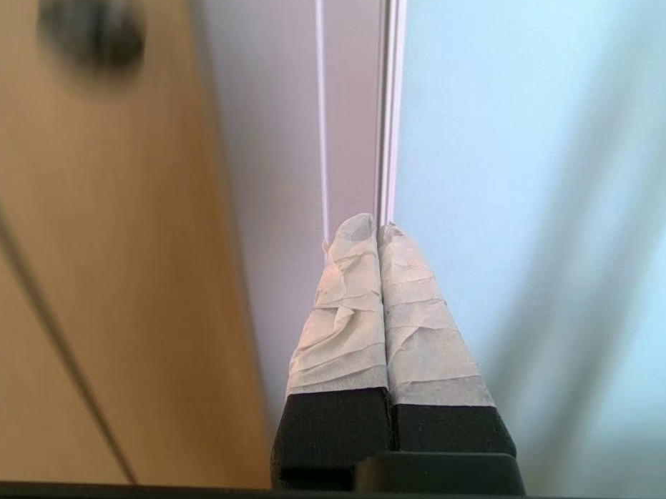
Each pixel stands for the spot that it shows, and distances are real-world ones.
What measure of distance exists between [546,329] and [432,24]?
38.0cm

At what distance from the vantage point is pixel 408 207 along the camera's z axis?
0.474 meters

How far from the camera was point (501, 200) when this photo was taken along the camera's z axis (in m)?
0.473

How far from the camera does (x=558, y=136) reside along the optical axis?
17.25 inches

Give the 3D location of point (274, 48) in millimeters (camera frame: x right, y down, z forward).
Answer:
(-45, -154, 360)

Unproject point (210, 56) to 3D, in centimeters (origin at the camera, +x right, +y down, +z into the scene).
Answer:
(-9.5, -14.9, 36.2)

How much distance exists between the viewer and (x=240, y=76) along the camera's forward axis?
37.0 cm

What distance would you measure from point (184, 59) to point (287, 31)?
0.261ft

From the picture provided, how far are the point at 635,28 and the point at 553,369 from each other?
40.4cm

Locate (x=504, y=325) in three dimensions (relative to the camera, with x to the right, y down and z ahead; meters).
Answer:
(0.206, 0.092, 0.562)

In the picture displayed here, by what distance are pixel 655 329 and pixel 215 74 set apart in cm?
57.6

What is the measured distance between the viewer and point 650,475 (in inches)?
29.08

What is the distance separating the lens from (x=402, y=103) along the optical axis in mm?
419

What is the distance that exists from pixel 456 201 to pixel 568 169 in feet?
0.360

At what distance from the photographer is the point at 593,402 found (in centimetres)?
64.2

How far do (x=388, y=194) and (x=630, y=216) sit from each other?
0.256m

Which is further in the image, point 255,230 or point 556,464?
point 556,464

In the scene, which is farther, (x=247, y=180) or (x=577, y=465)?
(x=577, y=465)

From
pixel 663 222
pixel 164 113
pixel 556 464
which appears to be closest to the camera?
pixel 164 113

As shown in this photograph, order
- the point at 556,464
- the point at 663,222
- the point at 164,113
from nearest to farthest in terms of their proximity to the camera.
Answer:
the point at 164,113
the point at 663,222
the point at 556,464

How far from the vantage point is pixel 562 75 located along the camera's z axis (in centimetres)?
40.9

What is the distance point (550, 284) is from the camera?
0.530 m

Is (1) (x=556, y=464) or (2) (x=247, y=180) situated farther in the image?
(1) (x=556, y=464)
